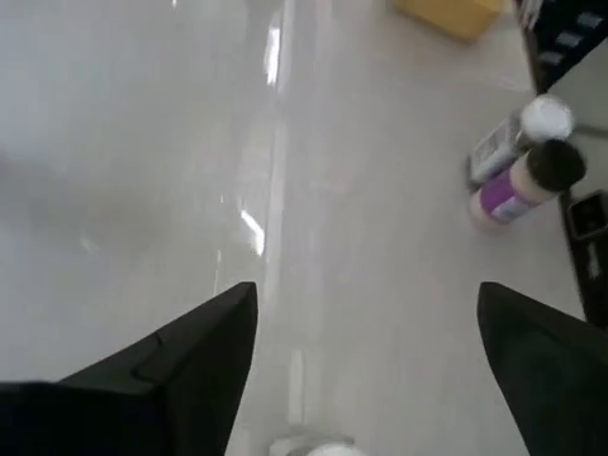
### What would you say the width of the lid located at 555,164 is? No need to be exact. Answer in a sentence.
To fit around the lid located at 555,164, the fingers should spread 5 cm.

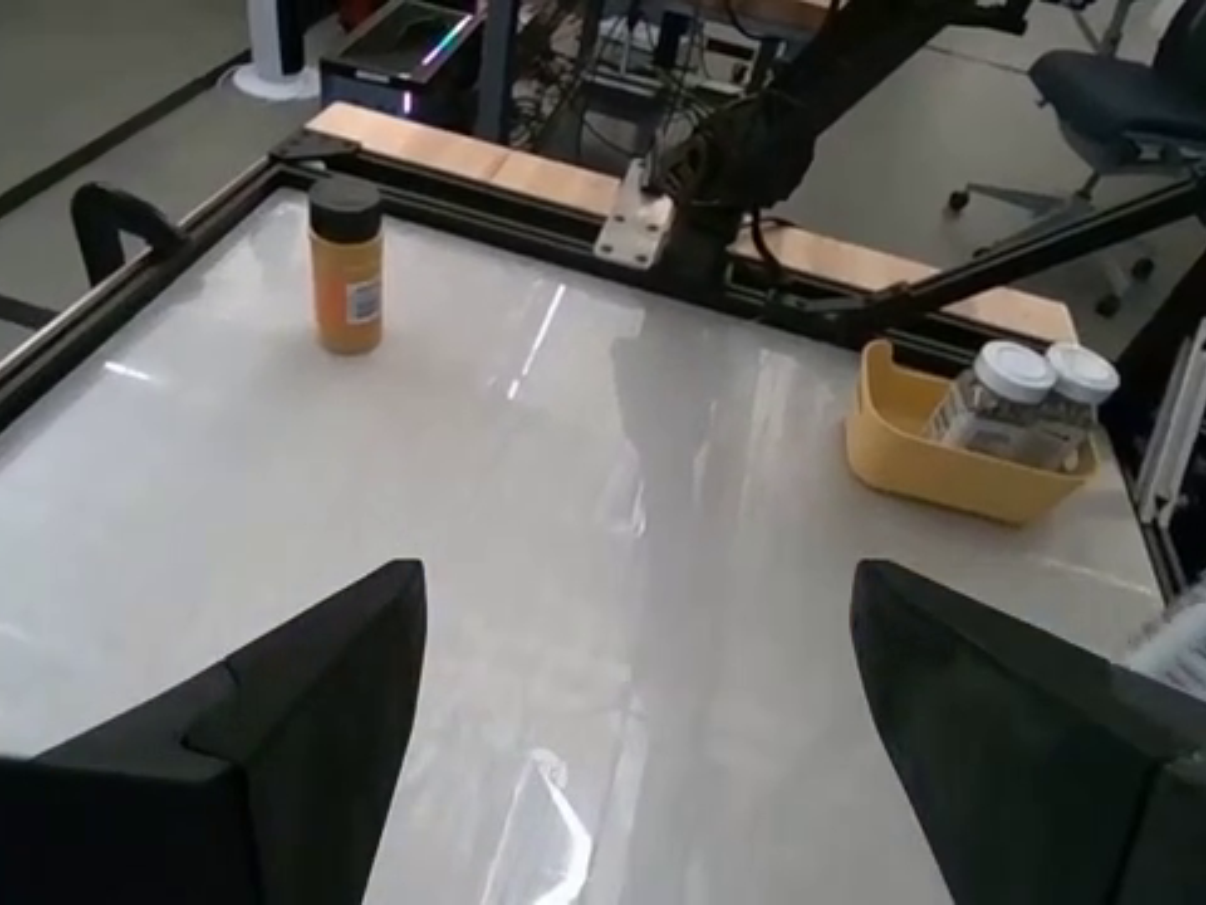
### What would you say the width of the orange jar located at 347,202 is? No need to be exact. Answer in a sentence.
To fit around the orange jar located at 347,202, the fingers should spread 4 cm.

